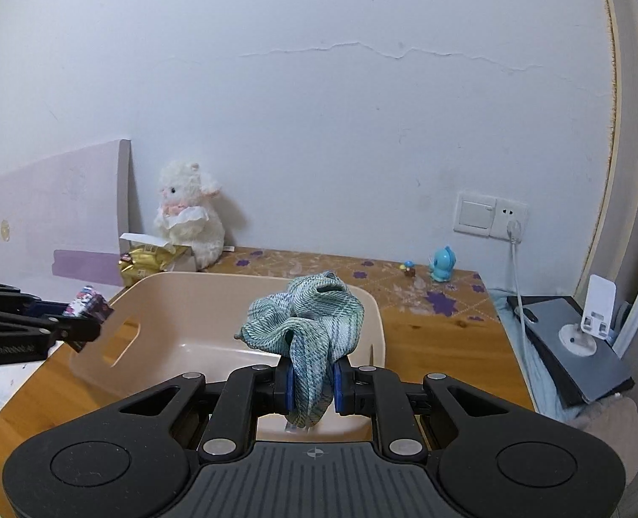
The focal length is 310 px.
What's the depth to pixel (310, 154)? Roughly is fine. About 62 cm from the camera.
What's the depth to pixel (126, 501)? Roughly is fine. About 3 cm from the camera.
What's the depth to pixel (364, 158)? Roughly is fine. About 61 cm from the camera.
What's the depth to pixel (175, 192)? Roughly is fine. About 59 cm from the camera.
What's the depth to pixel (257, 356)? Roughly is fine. About 40 cm from the camera.
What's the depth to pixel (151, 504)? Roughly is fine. About 3 cm from the camera.
